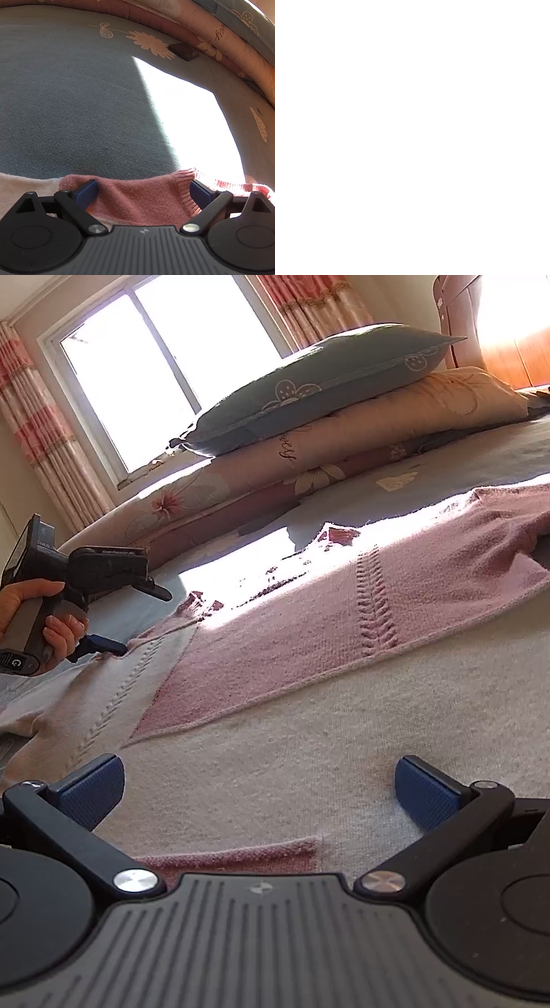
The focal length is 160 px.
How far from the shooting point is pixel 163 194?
0.166 m

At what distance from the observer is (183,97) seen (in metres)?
0.291

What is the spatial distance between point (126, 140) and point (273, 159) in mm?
409

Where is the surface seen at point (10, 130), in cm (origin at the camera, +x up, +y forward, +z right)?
(1.0, 14.2, -14.6)

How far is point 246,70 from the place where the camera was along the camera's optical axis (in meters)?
0.542

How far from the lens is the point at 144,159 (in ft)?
0.618

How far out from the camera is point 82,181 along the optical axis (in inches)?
5.36

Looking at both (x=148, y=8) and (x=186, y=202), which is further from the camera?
(x=148, y=8)

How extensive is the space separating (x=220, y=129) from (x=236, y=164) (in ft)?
0.245

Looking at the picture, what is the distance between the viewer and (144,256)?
0.144 ft

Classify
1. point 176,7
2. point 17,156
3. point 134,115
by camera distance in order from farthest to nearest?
point 176,7 > point 134,115 > point 17,156

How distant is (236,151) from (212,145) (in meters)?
0.067

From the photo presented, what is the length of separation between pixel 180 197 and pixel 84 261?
14.8 centimetres

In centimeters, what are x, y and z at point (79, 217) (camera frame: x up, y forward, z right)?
(-3.8, 6.7, -2.8)

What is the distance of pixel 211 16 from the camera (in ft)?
1.365

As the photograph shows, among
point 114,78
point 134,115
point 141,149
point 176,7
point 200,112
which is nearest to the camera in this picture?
point 141,149

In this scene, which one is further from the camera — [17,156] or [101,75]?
[101,75]

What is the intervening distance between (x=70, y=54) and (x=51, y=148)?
0.191 metres

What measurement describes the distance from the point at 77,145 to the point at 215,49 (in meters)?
0.643

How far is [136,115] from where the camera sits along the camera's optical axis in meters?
0.222

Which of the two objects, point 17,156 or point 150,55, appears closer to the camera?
point 17,156

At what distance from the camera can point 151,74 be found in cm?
29.5

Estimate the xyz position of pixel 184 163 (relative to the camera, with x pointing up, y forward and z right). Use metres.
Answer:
(-0.035, 0.205, 0.062)
